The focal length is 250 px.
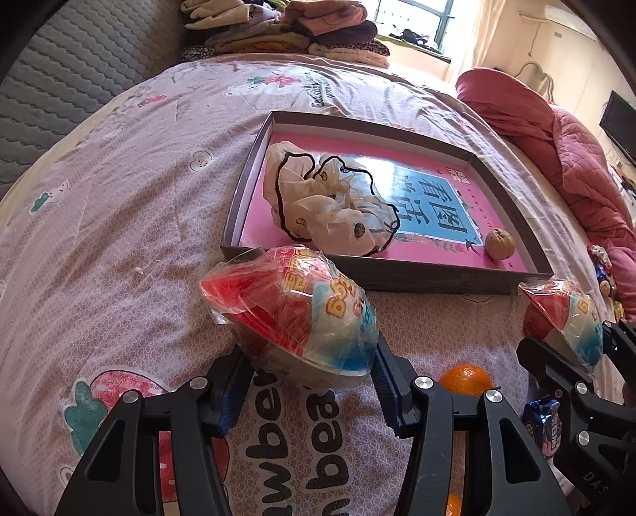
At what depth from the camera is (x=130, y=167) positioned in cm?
20.5

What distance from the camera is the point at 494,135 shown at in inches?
16.62

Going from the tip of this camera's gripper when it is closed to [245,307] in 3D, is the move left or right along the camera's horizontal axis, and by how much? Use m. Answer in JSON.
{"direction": "left", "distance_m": 0.022}

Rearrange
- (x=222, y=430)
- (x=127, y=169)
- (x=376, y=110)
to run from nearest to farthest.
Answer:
1. (x=222, y=430)
2. (x=127, y=169)
3. (x=376, y=110)

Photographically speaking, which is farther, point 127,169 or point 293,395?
point 127,169

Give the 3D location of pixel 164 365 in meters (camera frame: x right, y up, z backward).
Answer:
(-0.085, -0.053, -0.114)

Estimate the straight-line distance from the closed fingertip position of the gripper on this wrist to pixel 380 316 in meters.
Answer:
0.049

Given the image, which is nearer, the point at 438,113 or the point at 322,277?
the point at 322,277

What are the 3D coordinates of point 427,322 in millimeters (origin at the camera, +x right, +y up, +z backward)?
(77, -34, -154)

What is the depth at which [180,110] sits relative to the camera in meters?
0.294

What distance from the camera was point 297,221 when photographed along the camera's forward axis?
13.8 cm

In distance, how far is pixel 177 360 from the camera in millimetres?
117

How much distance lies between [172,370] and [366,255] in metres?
0.142

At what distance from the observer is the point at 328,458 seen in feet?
0.328

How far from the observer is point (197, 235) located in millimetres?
169

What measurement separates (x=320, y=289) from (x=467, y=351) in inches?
5.12

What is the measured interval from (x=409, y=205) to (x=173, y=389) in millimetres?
240

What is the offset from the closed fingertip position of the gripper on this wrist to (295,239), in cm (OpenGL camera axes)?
(-1.2, 5.7, -3.1)

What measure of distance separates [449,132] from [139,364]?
58.5cm

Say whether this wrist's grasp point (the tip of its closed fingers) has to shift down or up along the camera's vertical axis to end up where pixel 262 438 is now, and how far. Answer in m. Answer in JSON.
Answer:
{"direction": "down", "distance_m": 0.050}

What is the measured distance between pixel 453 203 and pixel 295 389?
0.250 metres

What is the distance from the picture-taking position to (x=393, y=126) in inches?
13.78

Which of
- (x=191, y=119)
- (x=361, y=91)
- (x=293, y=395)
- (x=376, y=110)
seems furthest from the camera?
(x=361, y=91)

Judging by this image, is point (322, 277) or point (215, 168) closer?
point (322, 277)

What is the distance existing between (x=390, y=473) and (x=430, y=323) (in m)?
0.102

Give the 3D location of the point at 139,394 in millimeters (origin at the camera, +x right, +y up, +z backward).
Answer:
(-62, -43, -63)

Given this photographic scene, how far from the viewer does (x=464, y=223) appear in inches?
8.70
